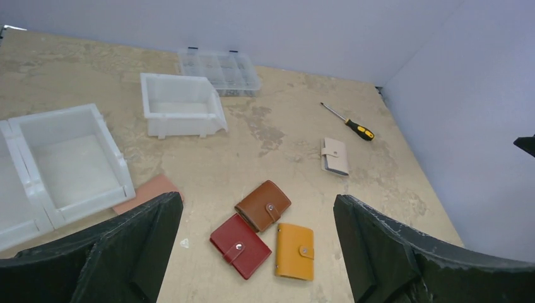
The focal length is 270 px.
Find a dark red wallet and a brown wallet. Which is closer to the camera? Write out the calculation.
Dark red wallet: at (246, 252), depth ≈ 51.0 cm
Brown wallet: at (260, 208), depth ≈ 56.9 cm
Depths: 51.0 < 56.9
Closer: dark red wallet
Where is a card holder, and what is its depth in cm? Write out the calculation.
Location: (294, 265)
Edges: (294, 277), (297, 225)
Size in pixels = sqrt((297 - 294)^2 + (277 - 225)^2) = 52 px
Actual size ≈ 10.3 cm
Distance = focal length * actual size / size in pixels = 270 * 10.3 / 52 = 53.5 cm
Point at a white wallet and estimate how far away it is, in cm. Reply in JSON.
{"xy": [335, 164], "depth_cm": 72.3}
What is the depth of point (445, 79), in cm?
88.4
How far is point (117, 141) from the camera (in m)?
0.552
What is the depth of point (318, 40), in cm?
84.2
